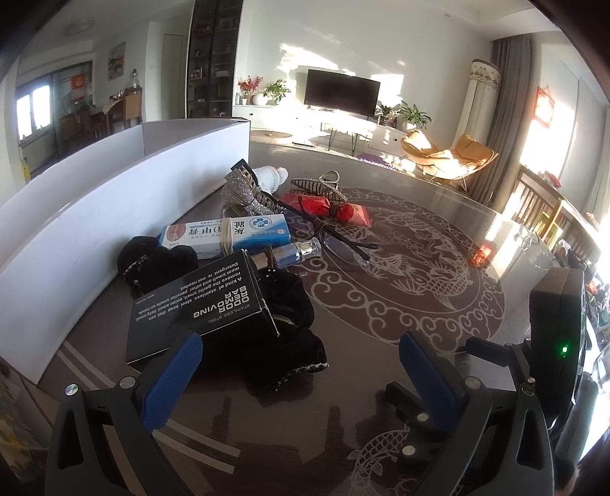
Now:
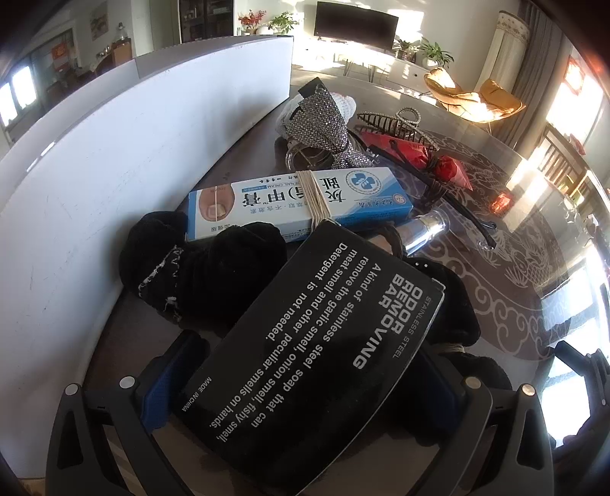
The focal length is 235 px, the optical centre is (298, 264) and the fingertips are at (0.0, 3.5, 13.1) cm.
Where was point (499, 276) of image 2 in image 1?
[383, 285]
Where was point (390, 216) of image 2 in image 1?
[272, 242]
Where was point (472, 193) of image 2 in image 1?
[375, 229]
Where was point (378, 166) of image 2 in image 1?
[275, 214]
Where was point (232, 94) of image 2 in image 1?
[197, 169]
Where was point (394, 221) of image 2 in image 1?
[273, 244]
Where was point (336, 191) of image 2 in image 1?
[241, 228]
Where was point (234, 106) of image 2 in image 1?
[198, 177]
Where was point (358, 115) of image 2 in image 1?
[291, 181]
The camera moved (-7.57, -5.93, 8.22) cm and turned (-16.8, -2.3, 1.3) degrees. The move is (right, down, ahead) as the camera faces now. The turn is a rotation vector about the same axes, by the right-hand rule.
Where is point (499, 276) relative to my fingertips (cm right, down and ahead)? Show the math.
In image 1: (383, 285)
Lens distortion: too large to triangulate
Depth ≈ 14.9 cm
Right of the camera ≈ 17.5 cm
Down from the camera ≈ 1.0 cm
Offset = (right, down, depth) - fingertips = (17.5, 1.0, 14.9) - (0.0, 3.5, 13.1) = (17.5, -2.5, 1.8) cm
Between the fingers? no
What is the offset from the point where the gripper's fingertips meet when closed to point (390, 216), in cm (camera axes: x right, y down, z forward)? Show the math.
In image 1: (272, 242)
Lens distortion: small
Corrected for the turn = (272, 242) rotated by (16.8, 2.3, -1.3) degrees = (279, 169)
Shift in x = 279 - 390 = -111 px
Pixels from centre = 279 - 298 = -19 px
Depth = (focal length × move right - pixels from centre × move ahead) / shift = (235 × (-7.57) - (-19) × 8.22) / (-111) = (-1778.95 - (-156.18)) / (-111) = -1622.77 / (-111) = 14.6 cm
Right of the camera ≈ 6.1 cm
Down from the camera ≈ -3.2 cm
Offset = (right, down, depth) - fingertips = (6.1, -3.2, 14.6) - (0.0, 3.5, 13.1) = (6.1, -6.7, 1.5) cm
Between the fingers? no
